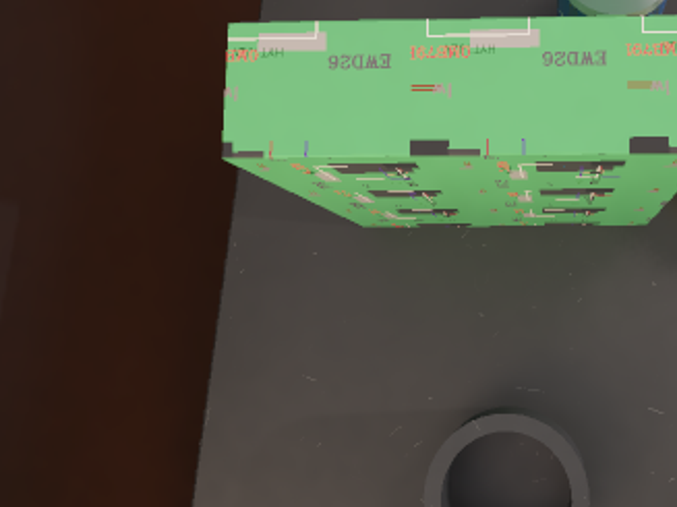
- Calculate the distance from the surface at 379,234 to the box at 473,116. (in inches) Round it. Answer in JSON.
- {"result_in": 12}
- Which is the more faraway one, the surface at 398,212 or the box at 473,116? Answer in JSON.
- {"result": "surface at 398,212"}
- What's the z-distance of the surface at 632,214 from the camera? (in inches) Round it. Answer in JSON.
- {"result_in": 22}
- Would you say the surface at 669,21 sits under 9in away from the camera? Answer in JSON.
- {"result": false}
